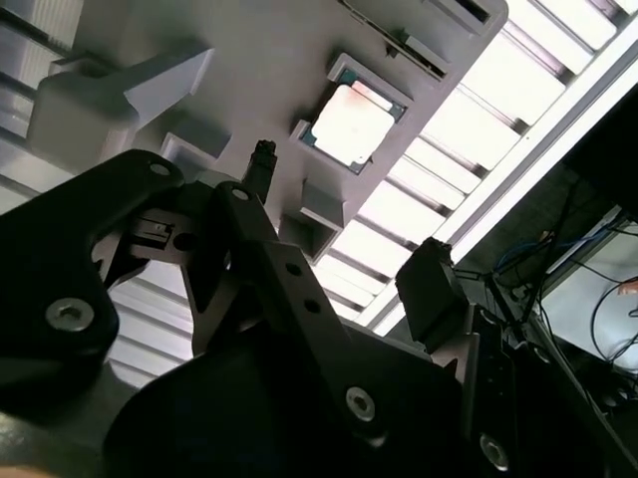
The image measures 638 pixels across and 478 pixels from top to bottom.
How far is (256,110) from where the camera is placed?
264mm

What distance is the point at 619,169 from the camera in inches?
39.50

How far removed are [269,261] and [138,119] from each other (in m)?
0.090

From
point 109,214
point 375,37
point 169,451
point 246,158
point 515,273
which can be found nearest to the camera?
point 169,451

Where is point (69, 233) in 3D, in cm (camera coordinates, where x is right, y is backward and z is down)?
(-4.6, -7.3, -0.1)

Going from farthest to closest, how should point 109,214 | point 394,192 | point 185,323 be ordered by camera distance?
point 185,323 → point 394,192 → point 109,214

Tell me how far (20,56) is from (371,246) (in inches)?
11.00

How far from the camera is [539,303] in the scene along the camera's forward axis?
122.9cm

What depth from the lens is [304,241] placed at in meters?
0.294

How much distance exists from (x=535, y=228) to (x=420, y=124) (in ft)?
4.015

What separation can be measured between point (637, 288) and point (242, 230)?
153.5cm

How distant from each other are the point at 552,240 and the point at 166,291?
1.159 meters

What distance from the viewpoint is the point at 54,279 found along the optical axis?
0.209ft

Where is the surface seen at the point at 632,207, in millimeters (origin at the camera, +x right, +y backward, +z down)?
(737, -914, -69)

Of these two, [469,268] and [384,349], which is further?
[469,268]

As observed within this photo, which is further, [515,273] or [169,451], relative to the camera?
[515,273]

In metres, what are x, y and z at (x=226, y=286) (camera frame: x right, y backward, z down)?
(-0.022, -0.096, 0.012)

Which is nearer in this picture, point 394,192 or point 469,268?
point 394,192

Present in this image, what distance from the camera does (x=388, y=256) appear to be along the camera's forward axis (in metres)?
0.335

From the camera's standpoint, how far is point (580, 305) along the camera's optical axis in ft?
4.192

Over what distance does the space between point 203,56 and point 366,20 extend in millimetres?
99

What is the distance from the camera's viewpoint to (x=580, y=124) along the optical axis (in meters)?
0.272

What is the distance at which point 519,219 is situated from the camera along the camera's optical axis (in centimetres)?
128.5
